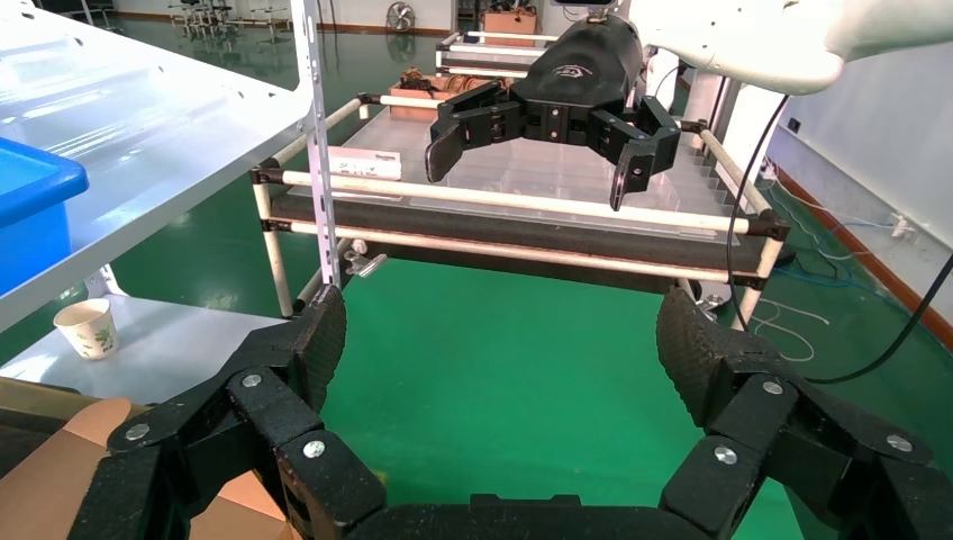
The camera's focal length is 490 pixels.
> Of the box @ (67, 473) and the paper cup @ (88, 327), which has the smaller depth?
box
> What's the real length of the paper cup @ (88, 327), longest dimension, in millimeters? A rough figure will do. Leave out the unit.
95
